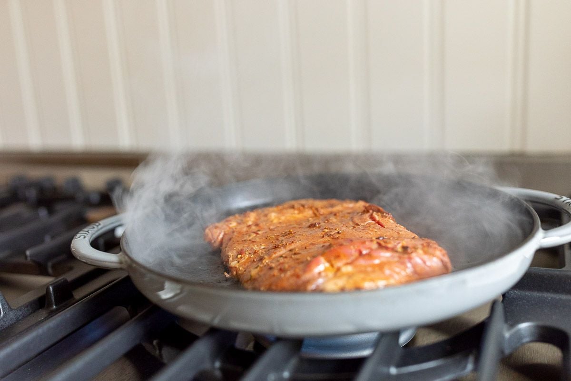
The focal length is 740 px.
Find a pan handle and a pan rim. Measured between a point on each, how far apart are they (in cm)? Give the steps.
Pan handle: at (92, 252), depth: about 52.0 cm
Pan rim: at (342, 292), depth: about 42.0 cm
Gap in the image plane: about 17.0 cm
Depth gap = 52.0 - 42.0 = 10.0 cm
Straight-line distance = sqrt(gap in the image plane^2 + depth gap^2) = sqrt(17.0^2 + 10.0^2) = 19.7 cm
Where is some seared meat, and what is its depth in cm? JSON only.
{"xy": [324, 246], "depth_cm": 50.5}
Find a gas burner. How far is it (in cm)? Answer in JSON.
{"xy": [340, 345], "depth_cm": 48.7}
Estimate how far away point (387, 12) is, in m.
0.740
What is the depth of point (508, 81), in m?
0.704
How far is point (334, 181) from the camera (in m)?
0.736
